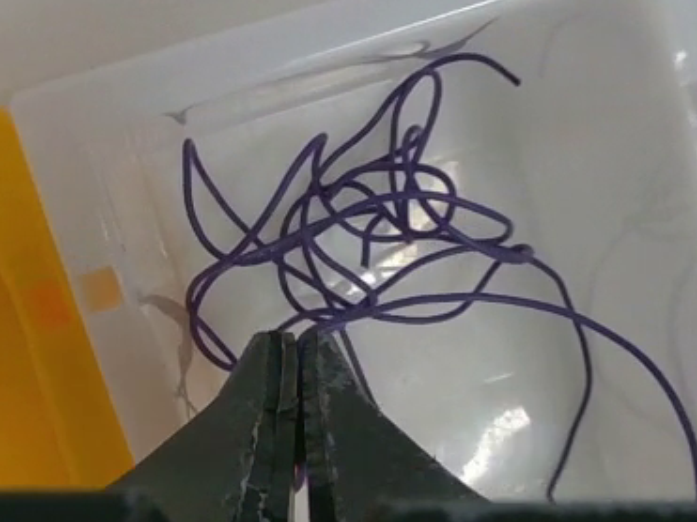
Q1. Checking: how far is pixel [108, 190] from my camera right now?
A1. approximately 20.2 cm

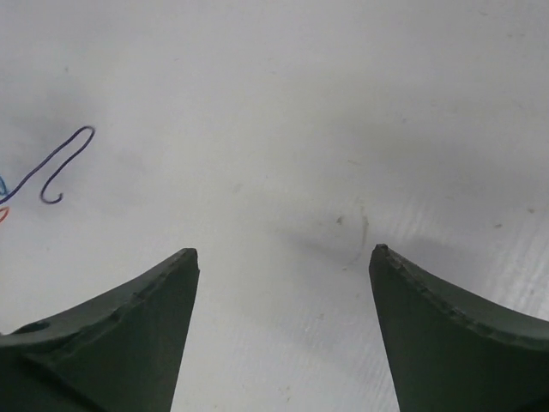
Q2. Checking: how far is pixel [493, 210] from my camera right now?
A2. approximately 19.2 cm

